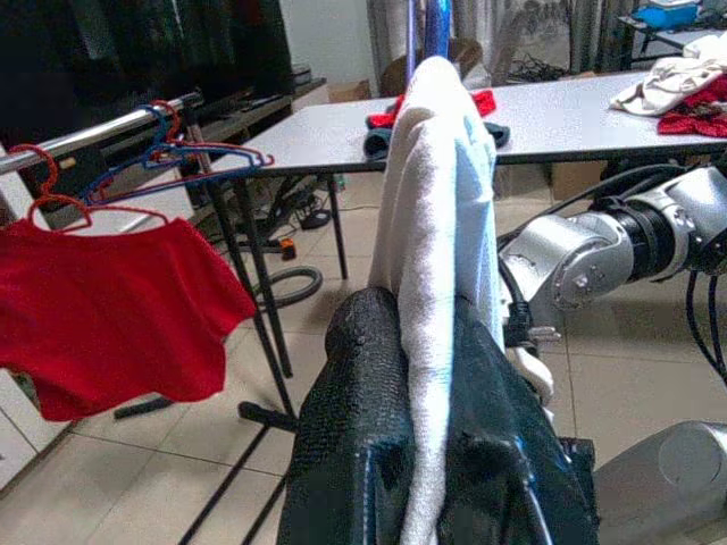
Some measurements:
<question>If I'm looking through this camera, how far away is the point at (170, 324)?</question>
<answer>approximately 0.812 meters</answer>
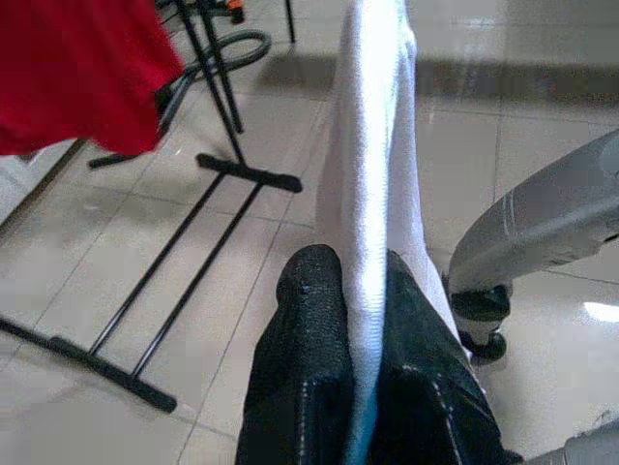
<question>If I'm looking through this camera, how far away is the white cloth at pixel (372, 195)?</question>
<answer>approximately 0.069 meters</answer>
